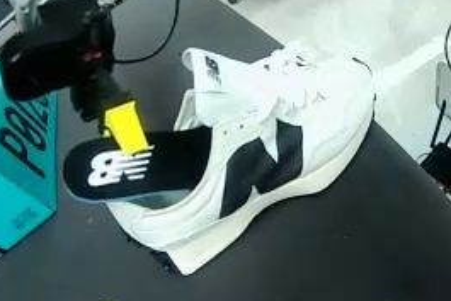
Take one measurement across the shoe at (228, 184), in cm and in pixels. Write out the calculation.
Physical size ≈ 24.2 cm
Edges: (184, 273), (296, 52)
Size in the image = √((296 − 184)² + (273 − 52)²) = 248 px
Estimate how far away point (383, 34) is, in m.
1.53
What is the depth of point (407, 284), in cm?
27.0
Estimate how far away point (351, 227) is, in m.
0.32
